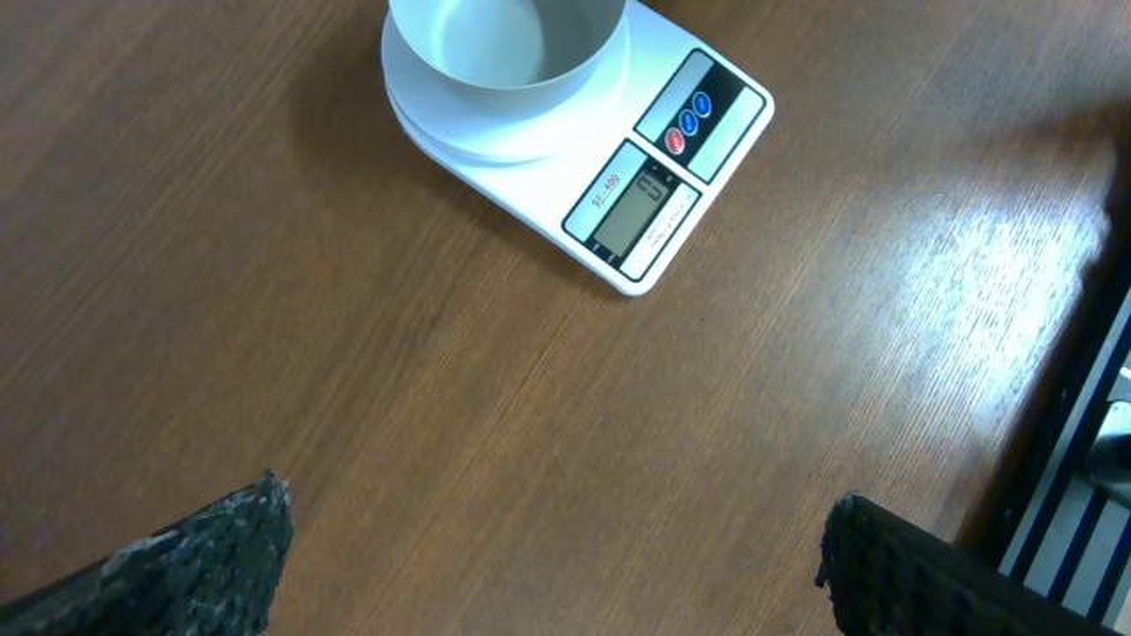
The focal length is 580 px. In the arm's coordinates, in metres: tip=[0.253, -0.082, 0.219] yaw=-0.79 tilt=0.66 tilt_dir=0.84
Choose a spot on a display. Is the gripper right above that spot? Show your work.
Display: pixel (622, 227)
Where the gripper would land: (581, 461)
Gap right in the image ≈ 0.023 m
Gap up in the image ≈ 0.131 m
Image right, in the arm's axes = (cos(yaw), sin(yaw)) = (cos(-0.79), sin(-0.79)) = (0.704, -0.710)
Image up, in the arm's axes = (-sin(yaw), cos(yaw)) = (0.710, 0.704)
Move = gap right × image right + gap up × image up = 0.023 × (0.704, -0.710) + 0.131 × (0.710, 0.704) = (0.109, 0.076) m
New position = tip + move = (0.253, -0.082) + (0.109, 0.076) = (0.362, -0.006) m
Distance to move = √(0.109² + 0.076²) = 0.133 m
Lined up (within 0.02 m)? 0.133 ≥ 0.02, so no
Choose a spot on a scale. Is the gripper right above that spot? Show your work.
Scale: pixel (607, 166)
Where the gripper would land: (581, 461)
Gap right in the image ≈ 0.013 m
Gap up in the image ≈ 0.166 m
Image right, in the arm's axes = (cos(yaw), sin(yaw)) = (cos(-0.79), sin(-0.79)) = (0.704, -0.710)
Image up, in the arm's axes = (-sin(yaw), cos(yaw)) = (0.710, 0.704)
Move = gap right × image right + gap up × image up = 0.013 × (0.704, -0.710) + 0.166 × (0.710, 0.704) = (0.127, 0.108) m
New position = tip + move = (0.253, -0.082) + (0.127, 0.108) = (0.380, 0.026) m
Distance to move = √(0.127² + 0.108²) = 0.167 m
Lined up (within 0.02 m)? 0.167 ≥ 0.02, so no
